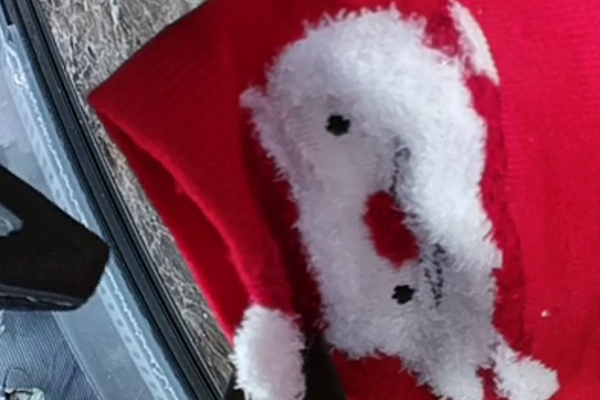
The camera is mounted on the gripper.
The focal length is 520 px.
- To get to the face motif, must the red sock move right or left in the picture?
[1] left
[2] right
- [1] left
- Horizontal direction for moving the small white tuft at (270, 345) to the red sock? (left/right)
[1] left
[2] right
- [2] right
- Judging by the image, which way, down or up, should the red sock go to reach the small white tuft?
[1] down
[2] up
- [1] down
- In the displayed image, does the small white tuft lie down or up relative to the face motif?
[1] up
[2] down
- [2] down
